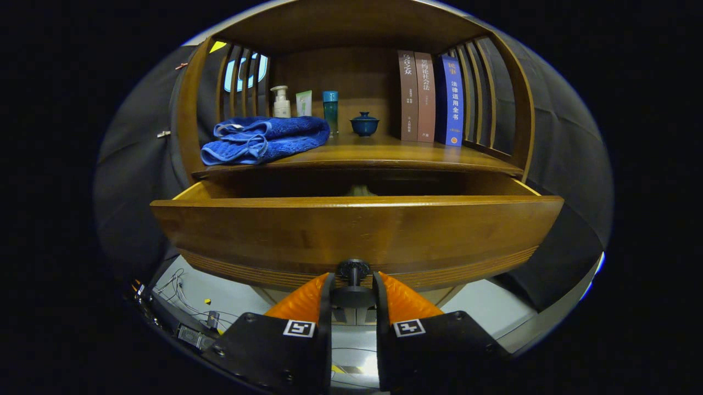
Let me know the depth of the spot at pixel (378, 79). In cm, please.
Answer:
about 38.8 cm
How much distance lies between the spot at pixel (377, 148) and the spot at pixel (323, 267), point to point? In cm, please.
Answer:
about 20.0 cm
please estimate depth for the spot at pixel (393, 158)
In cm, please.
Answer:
about 19.4 cm
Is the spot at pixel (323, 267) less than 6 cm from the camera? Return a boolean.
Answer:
false
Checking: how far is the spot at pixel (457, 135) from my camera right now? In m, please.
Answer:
about 0.311 m
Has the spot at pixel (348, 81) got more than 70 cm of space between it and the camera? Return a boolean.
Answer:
false
